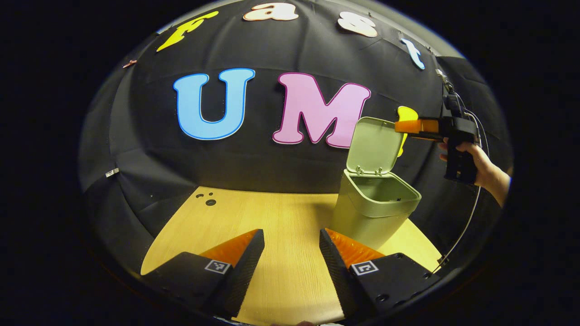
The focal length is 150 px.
Prompt: What depth does the camera see the pale green bin at (368, 217) at? Tell me briefly.
Response: Somewhere near 0.261 meters.

Prompt: Range to the wooden table at (272, 217)? Tell me briefly.
Response: Close to 0.543 meters.

Prompt: i need the depth for point (224, 216)
Tell me briefly.
Response: 0.515 meters from the camera.

